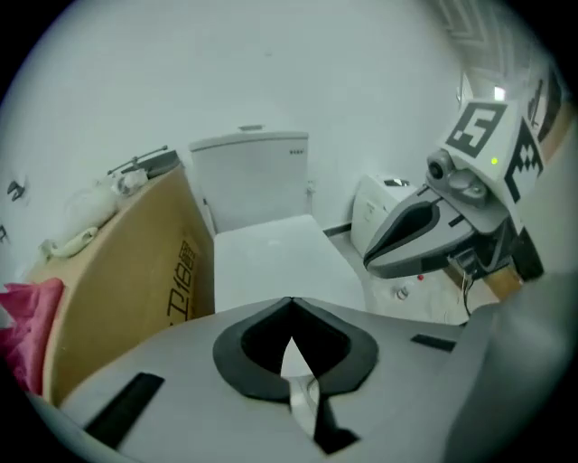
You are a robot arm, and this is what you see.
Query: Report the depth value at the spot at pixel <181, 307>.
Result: 25.6cm
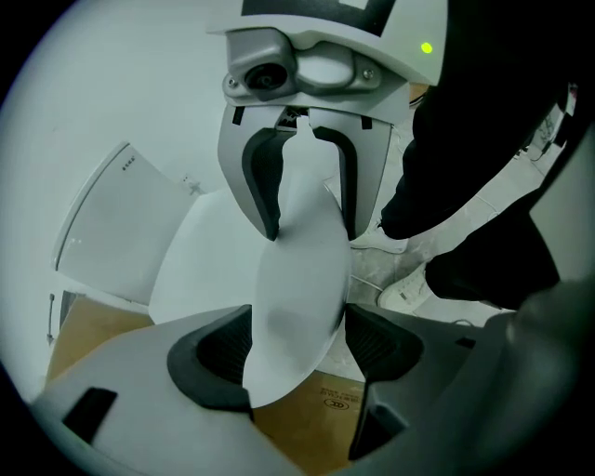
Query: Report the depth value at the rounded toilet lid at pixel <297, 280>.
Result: 10.1cm
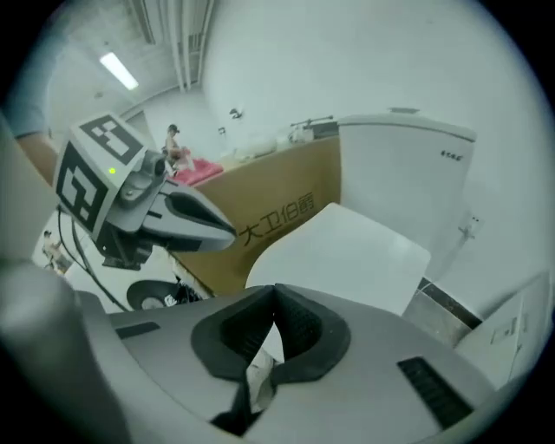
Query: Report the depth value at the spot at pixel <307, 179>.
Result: 48.9cm
